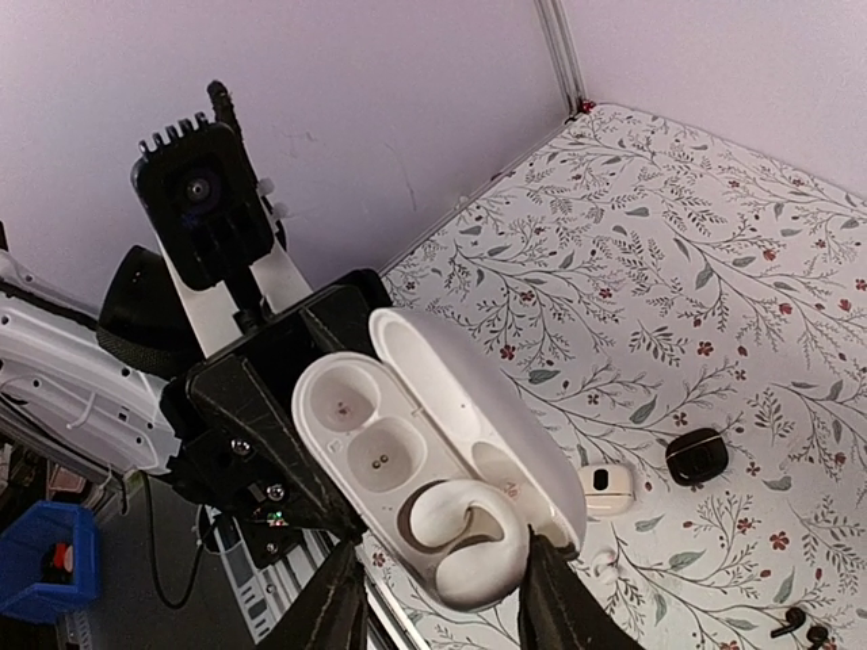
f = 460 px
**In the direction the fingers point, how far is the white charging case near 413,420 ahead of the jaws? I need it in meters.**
0.016 m

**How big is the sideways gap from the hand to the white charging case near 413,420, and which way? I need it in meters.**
left 0.006 m

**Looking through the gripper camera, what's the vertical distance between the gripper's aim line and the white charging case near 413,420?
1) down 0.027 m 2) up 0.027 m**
2

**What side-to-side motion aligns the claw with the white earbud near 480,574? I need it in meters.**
right 0.007 m

